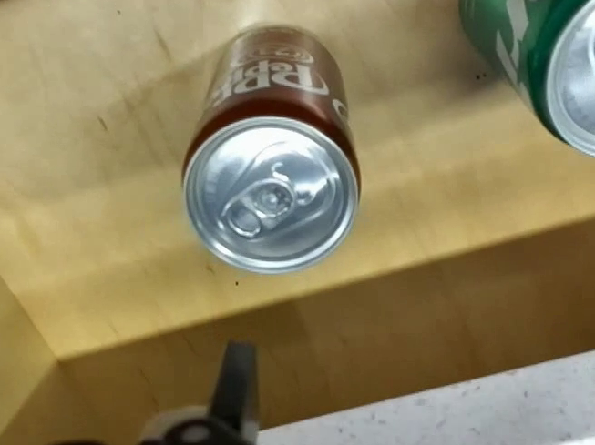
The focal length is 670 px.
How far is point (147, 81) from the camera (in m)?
0.28
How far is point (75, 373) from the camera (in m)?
0.38
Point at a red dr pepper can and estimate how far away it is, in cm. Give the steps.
Location: (271, 163)
Endpoints: (184, 165), (350, 136)
Apparent size = √((350 − 184)² + (165 − 136)²) = 169 px
Real size ≈ 5.1 cm
Depth = focal length × real size ÷ apparent size = 670 × 5.1 ÷ 169 = 20.2 cm
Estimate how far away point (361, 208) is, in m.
0.32
